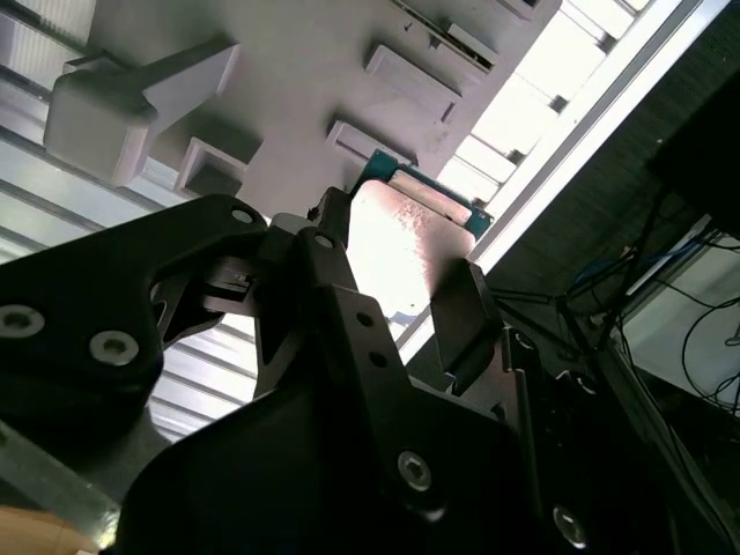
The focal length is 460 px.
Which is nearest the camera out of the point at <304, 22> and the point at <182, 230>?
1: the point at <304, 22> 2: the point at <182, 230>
2
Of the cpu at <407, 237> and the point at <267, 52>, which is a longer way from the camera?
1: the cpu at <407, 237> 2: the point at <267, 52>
2
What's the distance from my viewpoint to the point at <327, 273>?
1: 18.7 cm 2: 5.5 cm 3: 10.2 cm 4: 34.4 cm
3
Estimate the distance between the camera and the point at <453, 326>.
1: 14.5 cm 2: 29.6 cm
1
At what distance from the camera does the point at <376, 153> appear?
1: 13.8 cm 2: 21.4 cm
1
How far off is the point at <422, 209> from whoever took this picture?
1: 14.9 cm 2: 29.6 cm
1
